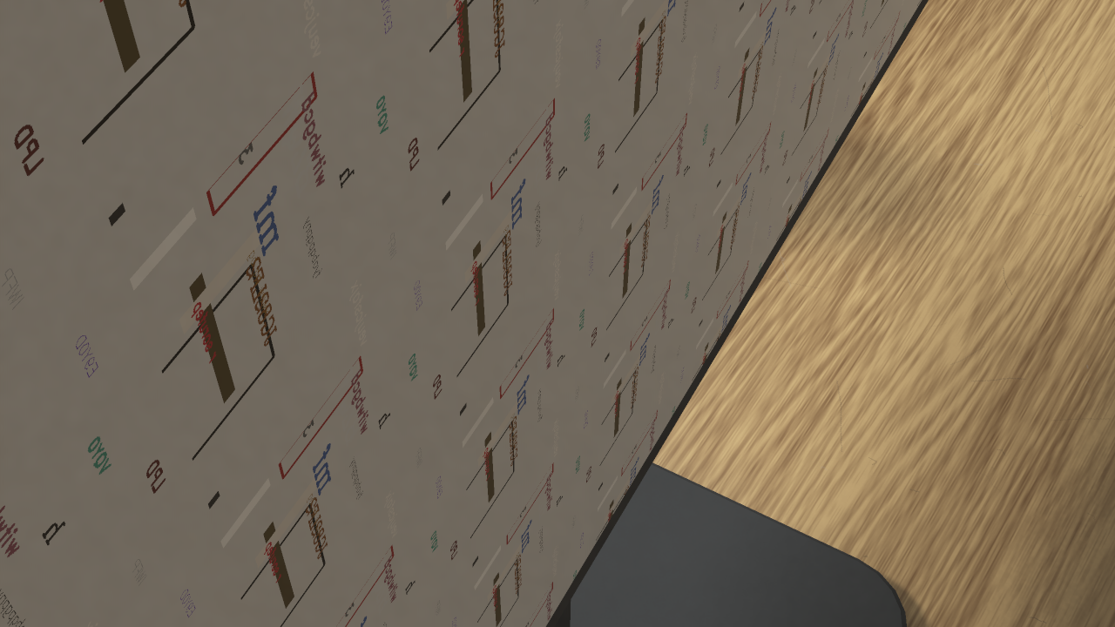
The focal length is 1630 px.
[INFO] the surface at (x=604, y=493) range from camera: 409 millimetres
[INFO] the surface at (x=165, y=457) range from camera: 189 millimetres
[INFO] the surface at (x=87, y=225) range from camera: 156 millimetres
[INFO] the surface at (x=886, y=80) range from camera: 681 millimetres
